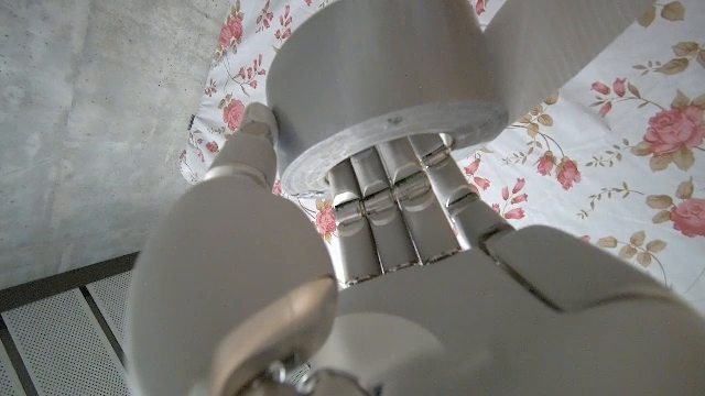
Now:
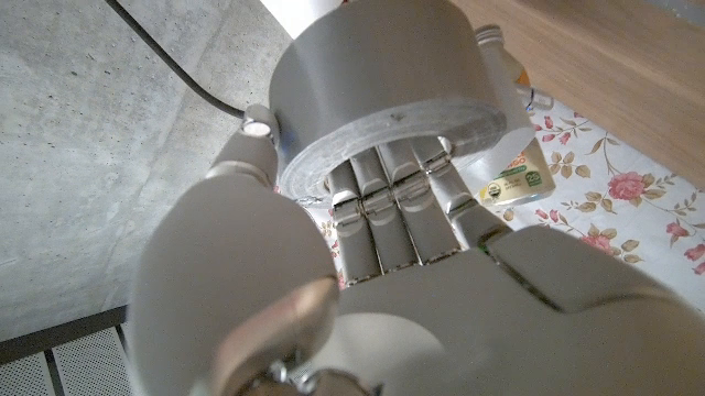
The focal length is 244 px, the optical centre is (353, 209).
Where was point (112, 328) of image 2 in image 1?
[76, 291]
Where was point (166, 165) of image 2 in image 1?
[96, 83]
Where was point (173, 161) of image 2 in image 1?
[104, 77]
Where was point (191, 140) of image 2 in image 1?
[123, 47]
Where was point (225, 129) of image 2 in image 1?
[170, 35]
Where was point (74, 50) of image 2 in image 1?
out of view
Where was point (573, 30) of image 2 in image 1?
out of view
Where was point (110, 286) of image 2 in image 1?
[62, 243]
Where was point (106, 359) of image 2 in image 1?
[71, 322]
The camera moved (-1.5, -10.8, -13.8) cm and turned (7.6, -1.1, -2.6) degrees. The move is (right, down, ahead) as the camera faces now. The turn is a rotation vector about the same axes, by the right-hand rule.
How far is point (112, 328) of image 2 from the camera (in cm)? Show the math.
Match in image 1: (76, 291)
Lens distortion: small, but non-square pixels can throw off triangulation
Depth by eye: about 100.6 cm
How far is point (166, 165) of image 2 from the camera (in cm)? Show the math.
Match in image 1: (96, 83)
Lens distortion: small, but non-square pixels can throw off triangulation
Depth by eye: about 82.4 cm
